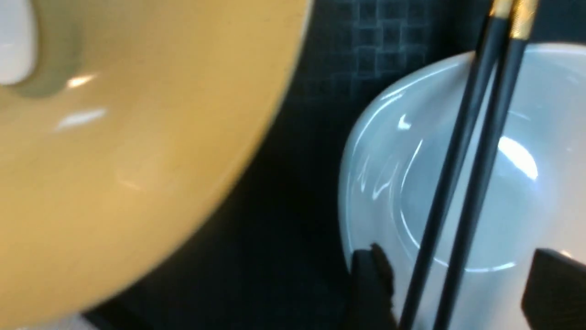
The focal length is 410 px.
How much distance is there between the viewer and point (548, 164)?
0.602 feet

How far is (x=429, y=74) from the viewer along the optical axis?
16.1 centimetres

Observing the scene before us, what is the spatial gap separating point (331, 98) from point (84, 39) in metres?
0.12

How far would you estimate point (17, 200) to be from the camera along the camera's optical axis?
17.0 cm

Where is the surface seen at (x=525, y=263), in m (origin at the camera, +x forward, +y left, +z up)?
(0.196, -0.105, -0.043)

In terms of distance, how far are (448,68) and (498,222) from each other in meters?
0.08

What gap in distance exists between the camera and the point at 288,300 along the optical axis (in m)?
0.21

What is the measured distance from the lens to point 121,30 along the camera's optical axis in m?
0.19

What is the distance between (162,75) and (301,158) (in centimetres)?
7.3

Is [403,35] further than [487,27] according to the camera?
Yes

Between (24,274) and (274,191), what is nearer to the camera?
(24,274)

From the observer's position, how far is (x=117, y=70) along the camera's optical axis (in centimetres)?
18.9

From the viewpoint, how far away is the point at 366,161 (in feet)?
0.56

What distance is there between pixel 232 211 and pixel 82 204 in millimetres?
66

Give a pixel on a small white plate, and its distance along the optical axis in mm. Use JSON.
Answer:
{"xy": [388, 183], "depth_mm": 184}

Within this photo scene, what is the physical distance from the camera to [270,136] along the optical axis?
19.9cm

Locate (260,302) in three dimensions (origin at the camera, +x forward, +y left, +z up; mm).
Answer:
(212, 21, -66)

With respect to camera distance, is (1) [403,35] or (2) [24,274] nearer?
(2) [24,274]
